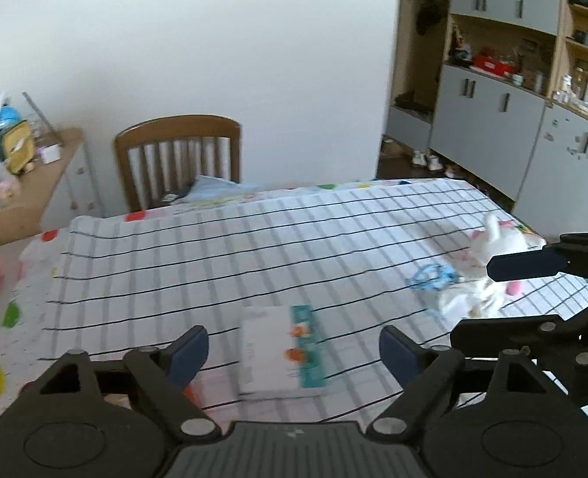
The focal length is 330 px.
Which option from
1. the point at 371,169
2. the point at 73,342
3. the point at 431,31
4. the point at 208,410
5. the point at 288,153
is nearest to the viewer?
the point at 208,410

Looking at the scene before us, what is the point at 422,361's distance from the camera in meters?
0.104

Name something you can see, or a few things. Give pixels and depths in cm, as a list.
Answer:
- checked tablecloth (232, 267): 46.2 cm

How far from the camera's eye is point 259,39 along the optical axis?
1023mm

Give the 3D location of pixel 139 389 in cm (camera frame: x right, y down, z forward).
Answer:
(-4.0, 3.8, 7.1)

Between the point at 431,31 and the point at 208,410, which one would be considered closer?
the point at 208,410

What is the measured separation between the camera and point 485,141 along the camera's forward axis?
2067mm

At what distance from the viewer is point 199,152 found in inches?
43.51

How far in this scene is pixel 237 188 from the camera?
3.546 ft

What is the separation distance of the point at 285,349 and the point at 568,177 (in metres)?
2.148

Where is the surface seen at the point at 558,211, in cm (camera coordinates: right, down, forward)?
(171.8, -20.2, 160.4)

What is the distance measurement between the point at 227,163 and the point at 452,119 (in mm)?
2050

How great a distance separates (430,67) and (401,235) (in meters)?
2.820

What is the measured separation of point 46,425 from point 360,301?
40.1 centimetres

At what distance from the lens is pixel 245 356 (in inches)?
12.54

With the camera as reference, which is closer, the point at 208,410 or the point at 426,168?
the point at 208,410

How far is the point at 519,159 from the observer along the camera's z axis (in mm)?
1827

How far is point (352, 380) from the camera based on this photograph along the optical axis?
32.1 cm
